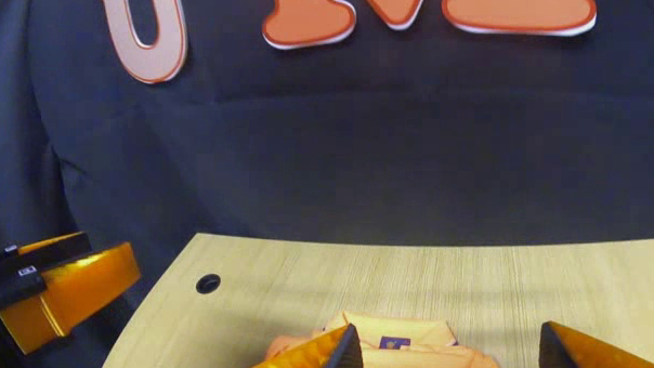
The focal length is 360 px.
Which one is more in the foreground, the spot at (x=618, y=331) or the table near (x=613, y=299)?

Should be the spot at (x=618, y=331).

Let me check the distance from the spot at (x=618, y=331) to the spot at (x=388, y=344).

Approximately 31.7 cm.

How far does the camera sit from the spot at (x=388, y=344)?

Roughly 41.7 cm.

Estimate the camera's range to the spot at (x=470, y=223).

49.6 cm or so.

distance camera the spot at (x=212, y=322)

I'd say 54.9 cm.

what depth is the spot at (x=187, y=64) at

42.6 cm.

